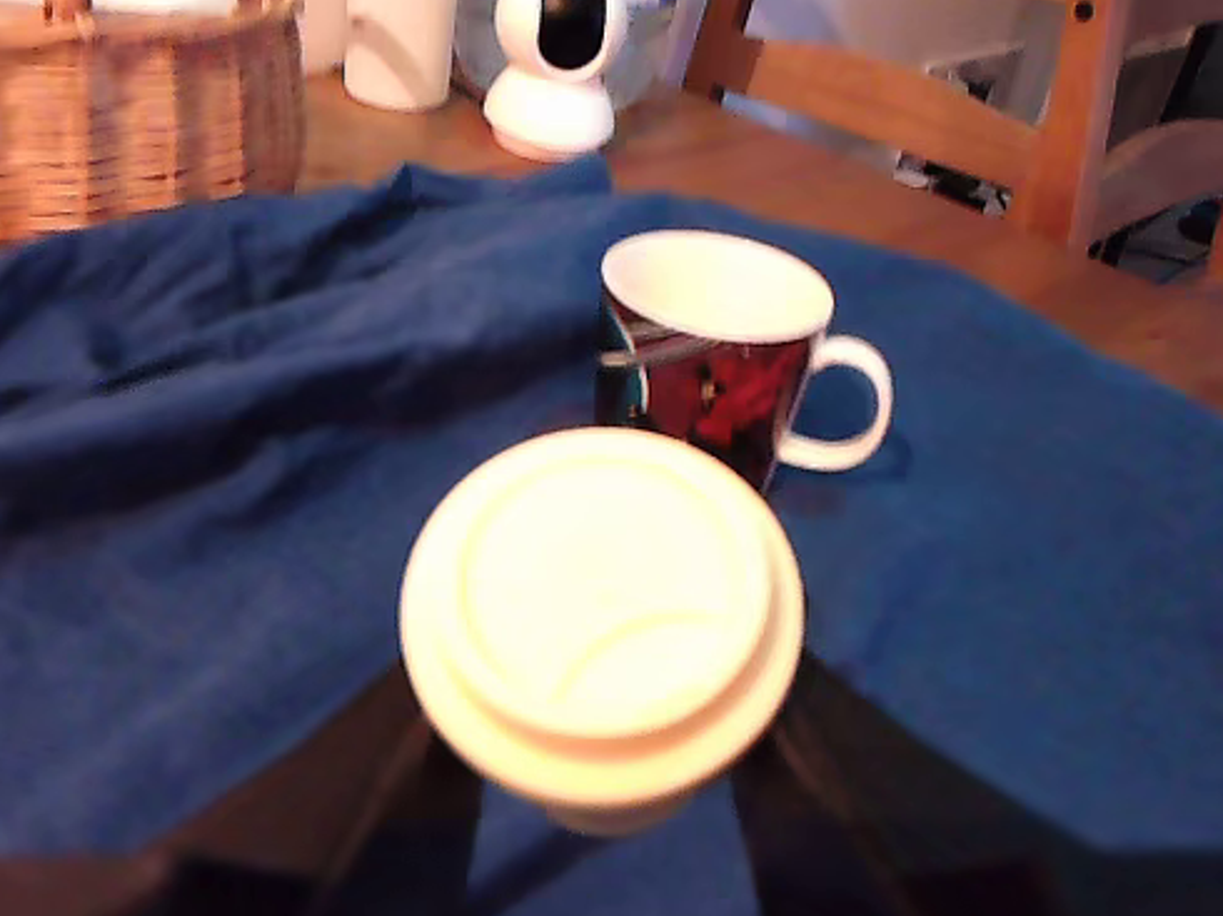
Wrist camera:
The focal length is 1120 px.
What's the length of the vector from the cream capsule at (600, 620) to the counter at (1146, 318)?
about 23.8 inches
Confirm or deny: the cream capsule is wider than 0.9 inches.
yes
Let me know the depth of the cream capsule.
about 3.7 inches
